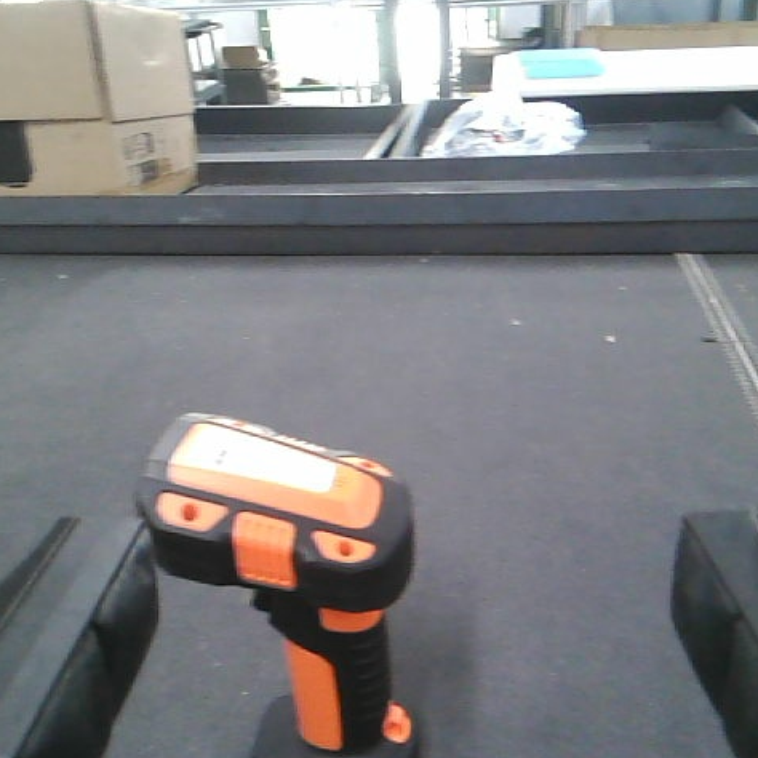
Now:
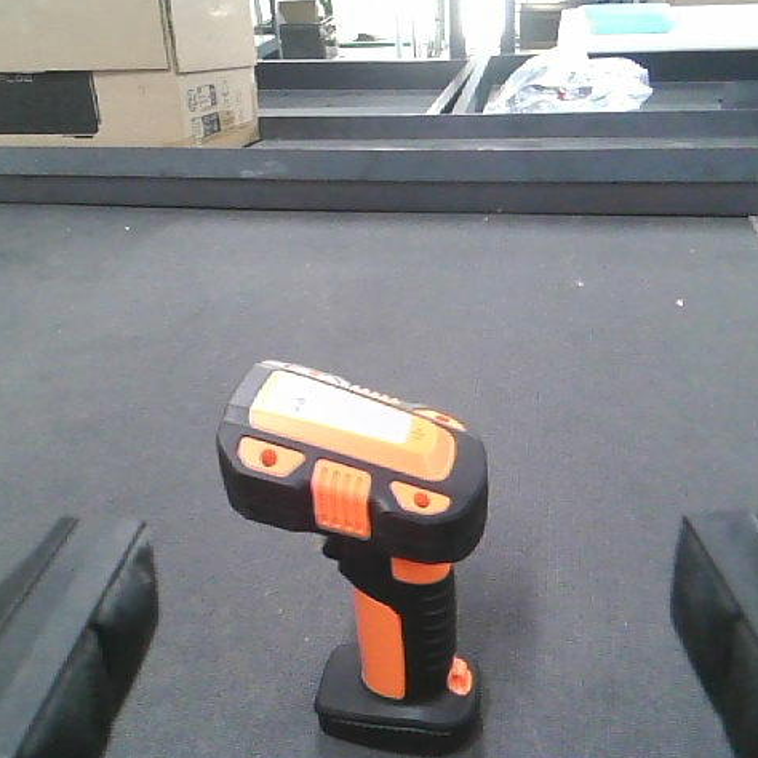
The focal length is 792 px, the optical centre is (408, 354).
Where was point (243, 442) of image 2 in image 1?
[162, 497]
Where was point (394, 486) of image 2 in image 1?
[316, 536]
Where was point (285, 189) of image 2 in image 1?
[224, 234]
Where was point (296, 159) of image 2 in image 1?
[234, 204]
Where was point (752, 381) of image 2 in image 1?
[680, 413]
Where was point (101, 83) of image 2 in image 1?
[34, 133]
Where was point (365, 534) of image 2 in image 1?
[290, 586]
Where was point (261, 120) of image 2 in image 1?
[200, 166]
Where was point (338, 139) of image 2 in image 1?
[278, 184]
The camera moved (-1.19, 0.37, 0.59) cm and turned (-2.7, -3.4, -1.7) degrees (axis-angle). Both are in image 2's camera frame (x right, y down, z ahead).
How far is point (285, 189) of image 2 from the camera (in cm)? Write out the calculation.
In image 1: (224, 234)
Lens distortion: small
Corrected for the turn = (224, 234) rotated by (2.7, 3.4, 1.7) degrees = (276, 192)
Disparity in x = 276 − 285 = -9 px, too small to triangulate
Depth by eye ≈ 96.2 cm
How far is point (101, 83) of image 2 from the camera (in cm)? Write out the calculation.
In image 1: (34, 133)
Lens distortion: small
Corrected for the turn = (34, 133) rotated by (2.7, 3.4, 1.7) degrees = (92, 88)
Disparity in x = 92 − 101 = -9 px, too small to triangulate
Depth by eye ≈ 95.9 cm
